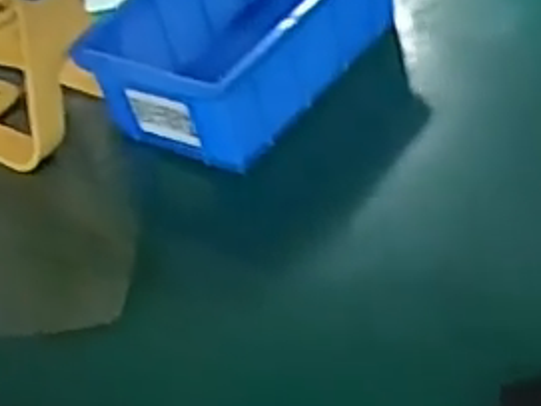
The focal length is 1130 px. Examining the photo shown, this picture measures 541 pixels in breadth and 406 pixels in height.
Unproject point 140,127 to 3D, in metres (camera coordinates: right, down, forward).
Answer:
(-0.063, -0.037, 0.546)

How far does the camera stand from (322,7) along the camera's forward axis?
0.533 metres

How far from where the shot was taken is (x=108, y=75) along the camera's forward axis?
528mm

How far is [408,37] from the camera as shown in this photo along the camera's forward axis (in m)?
0.654

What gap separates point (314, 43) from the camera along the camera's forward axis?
53.1cm

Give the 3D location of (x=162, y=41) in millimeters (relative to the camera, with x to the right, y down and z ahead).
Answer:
(-55, -81, 572)

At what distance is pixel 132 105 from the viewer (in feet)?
1.762

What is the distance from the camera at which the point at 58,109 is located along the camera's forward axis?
21.43 inches

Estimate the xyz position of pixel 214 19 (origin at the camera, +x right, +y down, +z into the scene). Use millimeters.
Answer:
(-30, -97, 604)

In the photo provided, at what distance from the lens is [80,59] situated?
0.528 m

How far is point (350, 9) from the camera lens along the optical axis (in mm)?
548

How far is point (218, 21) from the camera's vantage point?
60.7 centimetres
